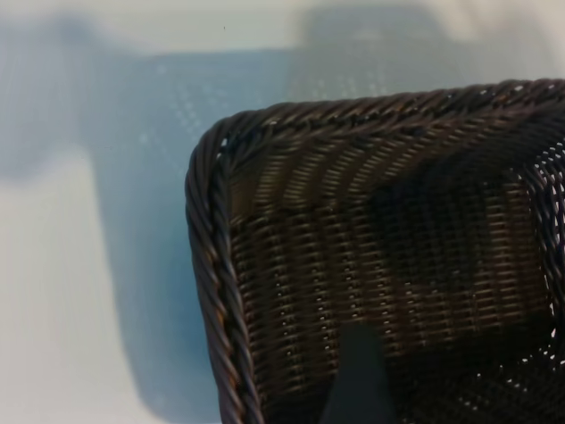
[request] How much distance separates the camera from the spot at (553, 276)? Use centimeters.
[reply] 26.1 cm
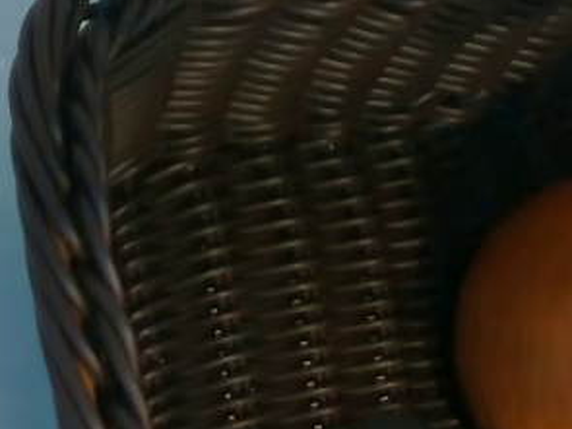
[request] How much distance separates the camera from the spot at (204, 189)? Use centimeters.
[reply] 21.2 cm
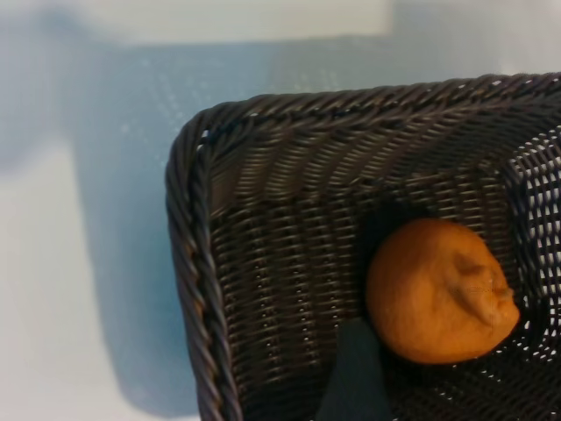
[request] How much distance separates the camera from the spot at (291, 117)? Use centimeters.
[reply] 16.1 cm
